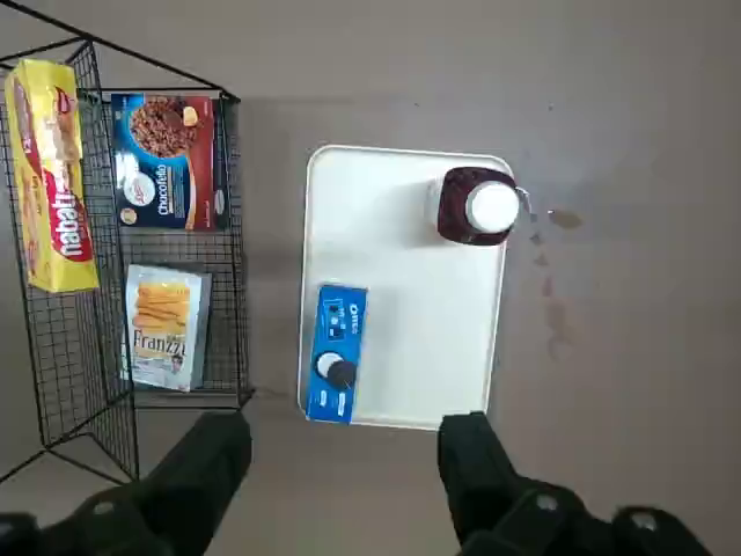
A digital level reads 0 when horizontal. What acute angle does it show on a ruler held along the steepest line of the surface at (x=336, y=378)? 5 degrees
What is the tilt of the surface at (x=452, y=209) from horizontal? 79 degrees
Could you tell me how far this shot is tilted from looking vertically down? 9 degrees
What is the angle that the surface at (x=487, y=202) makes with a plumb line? 86 degrees
